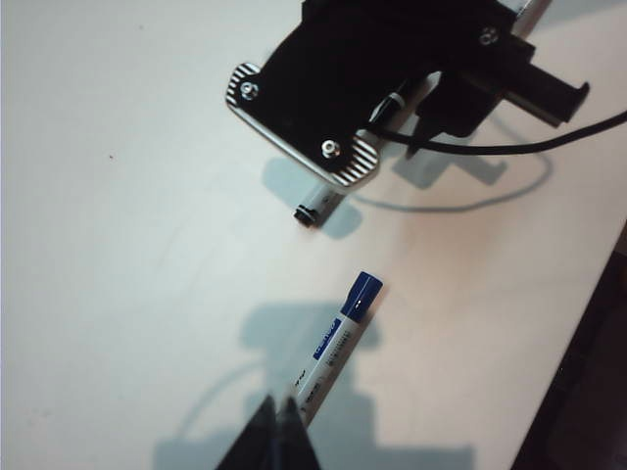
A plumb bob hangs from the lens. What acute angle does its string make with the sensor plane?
~73 degrees

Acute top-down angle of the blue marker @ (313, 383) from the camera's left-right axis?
~58 degrees

